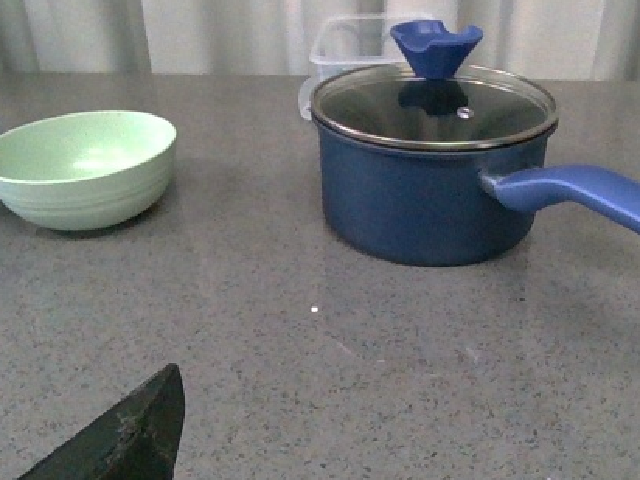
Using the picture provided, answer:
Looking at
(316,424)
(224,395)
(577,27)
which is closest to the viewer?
(316,424)

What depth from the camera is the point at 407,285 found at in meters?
0.391

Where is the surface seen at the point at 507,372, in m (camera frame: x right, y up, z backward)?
(0.099, -0.070, -0.320)

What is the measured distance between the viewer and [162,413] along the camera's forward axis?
9.3 centimetres

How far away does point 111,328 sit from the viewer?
1.212ft

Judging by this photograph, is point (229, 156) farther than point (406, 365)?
Yes

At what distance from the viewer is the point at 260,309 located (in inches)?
14.88

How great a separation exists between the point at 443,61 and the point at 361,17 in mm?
393

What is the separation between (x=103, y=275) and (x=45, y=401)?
11.2 cm

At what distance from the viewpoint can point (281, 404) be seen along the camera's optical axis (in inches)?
12.20

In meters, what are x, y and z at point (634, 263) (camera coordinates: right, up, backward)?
(0.213, -0.016, -0.401)

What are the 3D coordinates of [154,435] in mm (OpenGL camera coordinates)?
(-23, -28, -89)

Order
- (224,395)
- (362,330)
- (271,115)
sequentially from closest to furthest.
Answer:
(224,395), (362,330), (271,115)

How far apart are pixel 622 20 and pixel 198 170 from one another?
0.548 meters

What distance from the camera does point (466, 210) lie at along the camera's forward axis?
0.381 meters

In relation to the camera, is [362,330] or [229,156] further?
[229,156]

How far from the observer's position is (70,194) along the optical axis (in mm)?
420

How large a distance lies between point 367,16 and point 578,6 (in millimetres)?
256

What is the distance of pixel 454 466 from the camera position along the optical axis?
27.1cm

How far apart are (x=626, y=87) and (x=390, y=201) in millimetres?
498

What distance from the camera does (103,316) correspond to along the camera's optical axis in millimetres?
380

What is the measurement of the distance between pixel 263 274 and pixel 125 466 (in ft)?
1.081

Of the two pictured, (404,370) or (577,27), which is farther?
(577,27)
